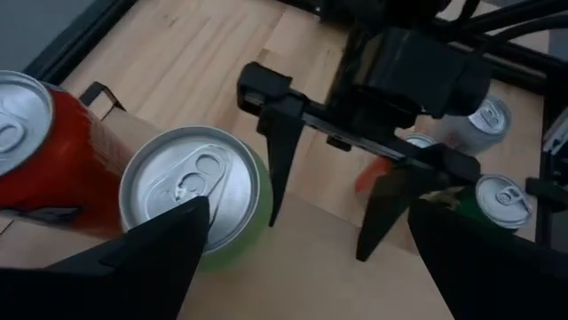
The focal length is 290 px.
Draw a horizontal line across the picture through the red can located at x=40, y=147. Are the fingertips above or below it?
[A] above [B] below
[B] below
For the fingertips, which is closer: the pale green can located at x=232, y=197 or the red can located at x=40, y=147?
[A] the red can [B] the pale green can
[B] the pale green can
